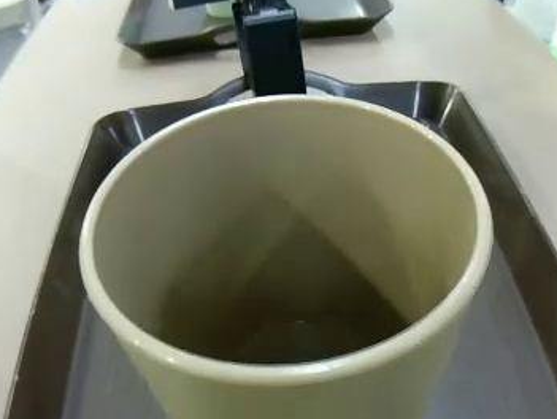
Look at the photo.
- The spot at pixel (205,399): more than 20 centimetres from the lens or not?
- No
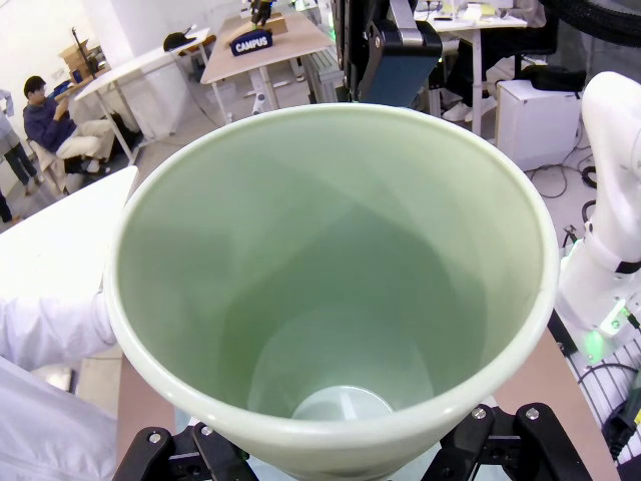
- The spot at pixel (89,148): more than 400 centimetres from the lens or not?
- No
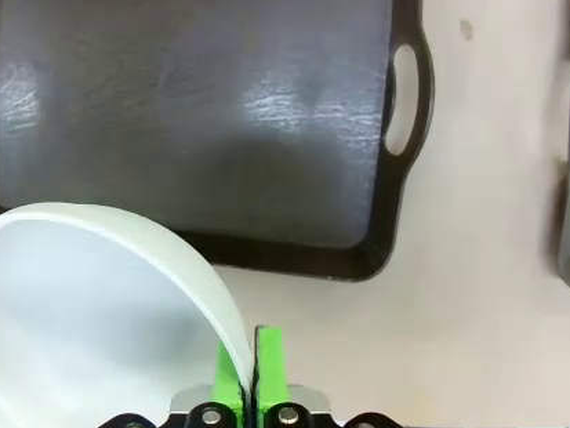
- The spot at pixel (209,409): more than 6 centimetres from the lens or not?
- Yes
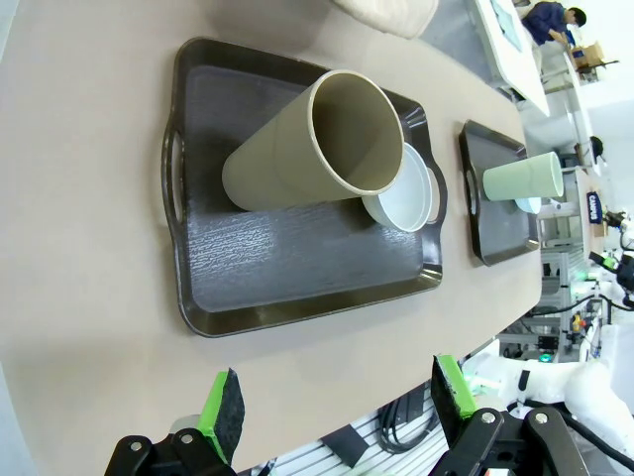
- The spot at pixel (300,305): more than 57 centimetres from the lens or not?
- No
